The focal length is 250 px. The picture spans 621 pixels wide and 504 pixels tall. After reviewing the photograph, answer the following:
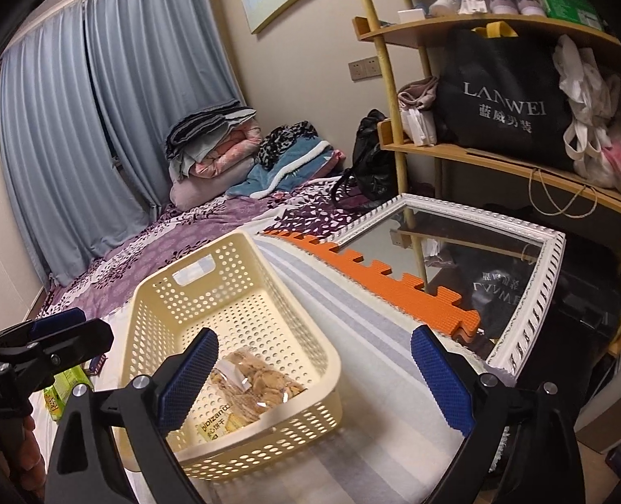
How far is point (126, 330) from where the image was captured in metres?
0.225

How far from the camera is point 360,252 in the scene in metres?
0.443

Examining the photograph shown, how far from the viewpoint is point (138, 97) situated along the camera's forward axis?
112.7 centimetres

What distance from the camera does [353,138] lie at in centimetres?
108.1

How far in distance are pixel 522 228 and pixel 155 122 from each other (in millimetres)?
1969

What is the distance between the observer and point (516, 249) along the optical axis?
31.4cm

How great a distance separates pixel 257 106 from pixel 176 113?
0.600 metres

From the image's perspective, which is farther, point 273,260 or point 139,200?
point 139,200

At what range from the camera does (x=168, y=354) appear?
284 mm

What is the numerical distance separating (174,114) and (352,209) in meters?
1.517

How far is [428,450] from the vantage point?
142 millimetres

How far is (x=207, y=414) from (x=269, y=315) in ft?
0.536

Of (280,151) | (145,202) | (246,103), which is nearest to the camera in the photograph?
(280,151)

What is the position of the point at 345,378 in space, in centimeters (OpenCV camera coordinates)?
(3.6, 13.1, 23.5)

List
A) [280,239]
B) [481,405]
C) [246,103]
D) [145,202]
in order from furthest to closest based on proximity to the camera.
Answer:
[246,103] > [145,202] > [280,239] > [481,405]

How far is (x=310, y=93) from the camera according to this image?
3.645ft

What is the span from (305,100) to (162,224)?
1086mm

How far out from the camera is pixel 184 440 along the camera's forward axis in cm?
18.4

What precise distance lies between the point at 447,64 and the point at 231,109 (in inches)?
46.89

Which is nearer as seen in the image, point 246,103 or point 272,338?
point 272,338

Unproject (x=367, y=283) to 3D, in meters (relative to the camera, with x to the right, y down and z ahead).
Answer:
(0.081, 0.045, 0.350)

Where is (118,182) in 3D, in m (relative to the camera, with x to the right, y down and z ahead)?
(-1.176, -0.432, 1.160)

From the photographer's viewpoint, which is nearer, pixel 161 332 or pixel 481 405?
pixel 481 405
